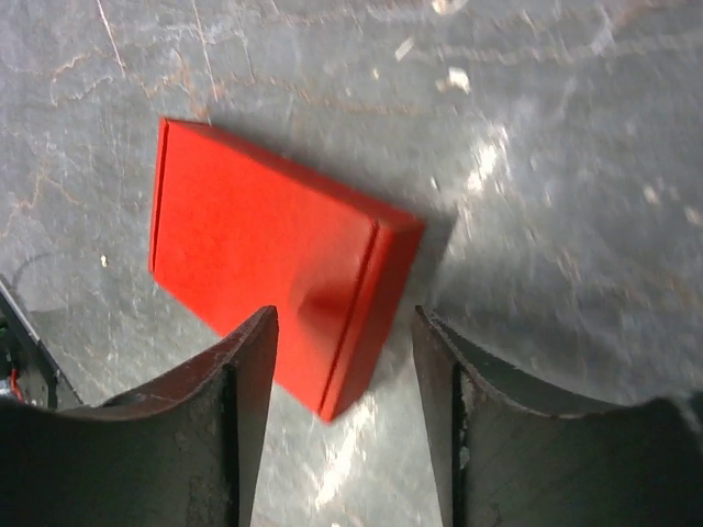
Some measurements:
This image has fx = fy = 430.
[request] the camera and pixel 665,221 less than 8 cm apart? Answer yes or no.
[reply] no
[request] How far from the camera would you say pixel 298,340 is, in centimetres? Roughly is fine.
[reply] 16 cm
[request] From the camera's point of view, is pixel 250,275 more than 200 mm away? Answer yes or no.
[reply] no
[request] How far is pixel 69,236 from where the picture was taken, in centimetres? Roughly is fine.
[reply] 34 cm
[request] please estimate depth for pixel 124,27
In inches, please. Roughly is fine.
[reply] 10 in
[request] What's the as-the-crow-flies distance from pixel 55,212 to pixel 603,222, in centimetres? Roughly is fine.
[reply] 39 cm
